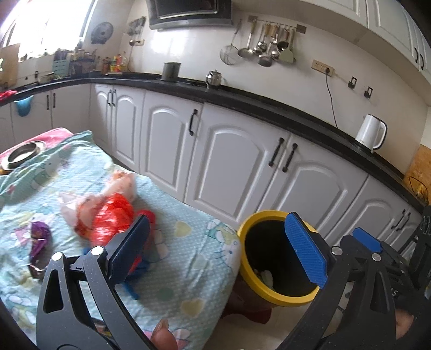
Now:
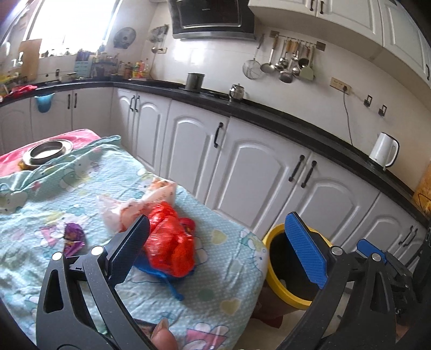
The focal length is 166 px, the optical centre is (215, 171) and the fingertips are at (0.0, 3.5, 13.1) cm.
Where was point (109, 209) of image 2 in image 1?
[65, 205]
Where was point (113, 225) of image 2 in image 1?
[71, 221]
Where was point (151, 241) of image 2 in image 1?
[95, 235]
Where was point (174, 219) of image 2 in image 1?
[121, 211]
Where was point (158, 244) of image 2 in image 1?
[100, 238]
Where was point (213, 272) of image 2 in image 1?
[173, 269]
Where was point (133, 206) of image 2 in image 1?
[91, 200]
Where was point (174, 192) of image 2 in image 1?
[133, 183]
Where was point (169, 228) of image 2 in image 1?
[111, 222]
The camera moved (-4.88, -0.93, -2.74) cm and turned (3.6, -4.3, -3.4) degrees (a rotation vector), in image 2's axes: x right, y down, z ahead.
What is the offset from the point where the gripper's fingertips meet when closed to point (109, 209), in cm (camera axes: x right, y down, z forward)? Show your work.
Same point in image 1: (65, 205)
Lens distortion: too large to triangulate
Depth by eye ≈ 19.8 cm
Right of the camera ≈ -15.1 cm
Down from the camera ≈ 5.5 cm
Offset = (right, down, depth) − fingertips = (-15.1, 5.5, 19.8) − (0.0, 3.5, 13.1) = (-15.1, 2.0, 6.7) cm
Between the fingers? no
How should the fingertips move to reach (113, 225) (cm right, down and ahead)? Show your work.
Same point in image 1: (71, 221)
Lens distortion: too large to triangulate
Depth by eye ≈ 19.4 cm
Right of the camera ≈ -14.5 cm
Down from the camera ≈ 7.7 cm
Offset = (right, down, depth) − fingertips = (-14.5, 7.7, 19.4) − (0.0, 3.5, 13.1) = (-14.5, 4.2, 6.3) cm
Between the fingers? no
